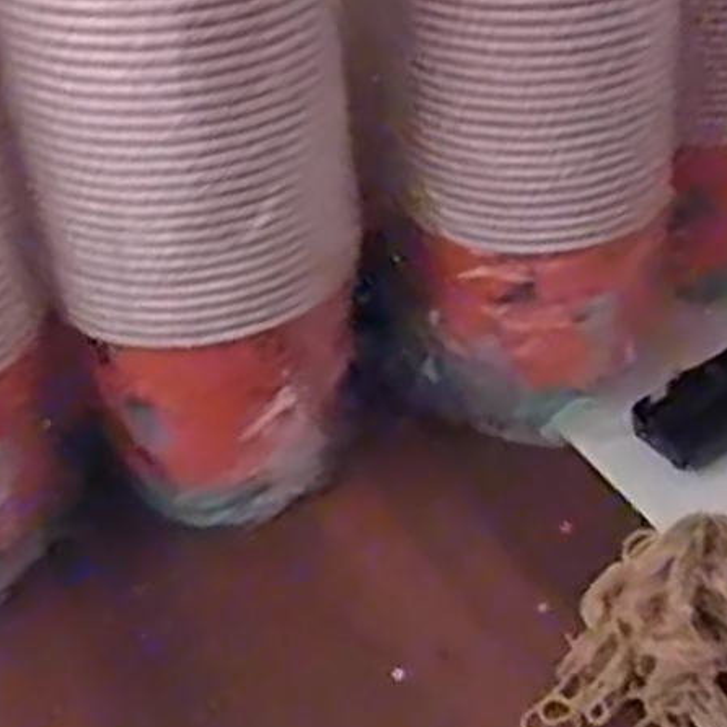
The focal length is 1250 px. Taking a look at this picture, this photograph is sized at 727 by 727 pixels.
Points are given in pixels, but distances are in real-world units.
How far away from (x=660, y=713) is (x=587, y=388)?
238mm

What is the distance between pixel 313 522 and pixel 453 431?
0.345 ft

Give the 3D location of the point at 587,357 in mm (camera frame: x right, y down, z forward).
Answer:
(138, -3, 762)

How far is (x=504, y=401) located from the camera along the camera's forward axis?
0.750 m

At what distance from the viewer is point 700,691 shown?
1.894ft

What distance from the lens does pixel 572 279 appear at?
2.458 ft

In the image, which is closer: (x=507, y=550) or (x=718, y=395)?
(x=507, y=550)

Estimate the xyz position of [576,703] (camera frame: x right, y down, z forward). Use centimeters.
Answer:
(10.0, 15.9, 59.6)

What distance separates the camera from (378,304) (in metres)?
0.722

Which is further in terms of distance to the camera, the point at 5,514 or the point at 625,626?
the point at 5,514

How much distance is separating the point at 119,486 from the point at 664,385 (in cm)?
32.9

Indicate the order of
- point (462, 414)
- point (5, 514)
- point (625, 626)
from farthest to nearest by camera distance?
point (462, 414), point (5, 514), point (625, 626)

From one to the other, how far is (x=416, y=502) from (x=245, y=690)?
0.451ft

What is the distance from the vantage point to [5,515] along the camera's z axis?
67.7 centimetres

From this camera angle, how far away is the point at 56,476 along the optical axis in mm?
684

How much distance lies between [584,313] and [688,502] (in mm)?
128

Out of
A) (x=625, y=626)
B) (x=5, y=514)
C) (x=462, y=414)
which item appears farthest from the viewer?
(x=462, y=414)

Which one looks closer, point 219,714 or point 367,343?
point 219,714

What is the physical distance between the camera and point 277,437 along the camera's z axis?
696 mm

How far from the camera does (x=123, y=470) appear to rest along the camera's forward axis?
695mm

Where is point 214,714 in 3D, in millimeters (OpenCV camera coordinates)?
(-70, 166, 619)

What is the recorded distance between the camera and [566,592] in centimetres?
66.7

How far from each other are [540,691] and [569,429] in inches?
7.83
